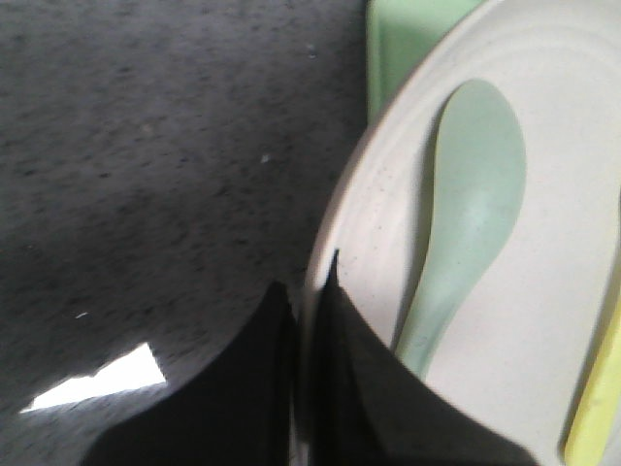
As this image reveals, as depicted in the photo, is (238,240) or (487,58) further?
(238,240)

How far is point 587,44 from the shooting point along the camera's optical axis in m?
0.164

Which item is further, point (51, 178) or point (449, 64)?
point (51, 178)

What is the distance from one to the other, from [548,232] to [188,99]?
0.159m

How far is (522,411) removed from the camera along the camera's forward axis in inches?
7.61

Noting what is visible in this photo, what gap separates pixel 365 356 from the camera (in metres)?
0.084

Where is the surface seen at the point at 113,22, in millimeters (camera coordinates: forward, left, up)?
(201, 83, 79)

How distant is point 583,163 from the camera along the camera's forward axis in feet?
0.600

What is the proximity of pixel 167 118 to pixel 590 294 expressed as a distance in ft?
0.640

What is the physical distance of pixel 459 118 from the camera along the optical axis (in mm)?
148

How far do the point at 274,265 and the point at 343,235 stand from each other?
9.3 centimetres

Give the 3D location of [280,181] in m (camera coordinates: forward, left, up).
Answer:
(0.230, 0.015, 0.015)

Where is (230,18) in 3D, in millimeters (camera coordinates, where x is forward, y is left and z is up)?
(226, 38, 91)

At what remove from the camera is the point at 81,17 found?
0.639 ft

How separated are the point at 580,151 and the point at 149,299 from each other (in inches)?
7.04

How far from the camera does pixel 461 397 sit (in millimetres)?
175

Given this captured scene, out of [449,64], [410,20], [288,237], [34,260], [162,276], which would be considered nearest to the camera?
[449,64]

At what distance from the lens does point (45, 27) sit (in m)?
0.188

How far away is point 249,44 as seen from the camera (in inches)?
9.04

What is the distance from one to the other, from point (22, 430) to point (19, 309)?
4.4 centimetres

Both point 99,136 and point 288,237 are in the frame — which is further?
point 288,237

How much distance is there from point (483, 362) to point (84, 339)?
15.2cm

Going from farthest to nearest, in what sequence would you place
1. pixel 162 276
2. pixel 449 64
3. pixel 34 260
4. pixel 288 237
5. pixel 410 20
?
pixel 410 20, pixel 288 237, pixel 162 276, pixel 34 260, pixel 449 64
